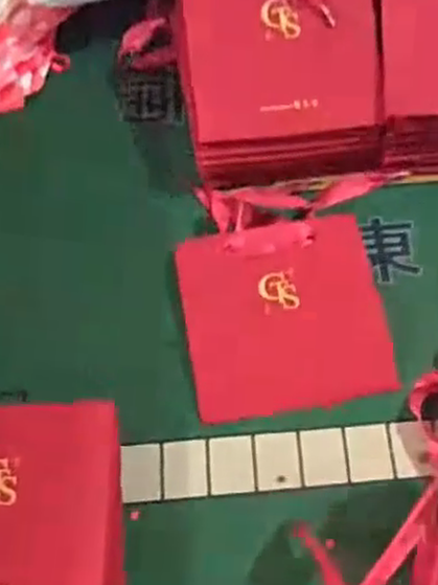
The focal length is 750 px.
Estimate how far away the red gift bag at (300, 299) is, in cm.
55.2
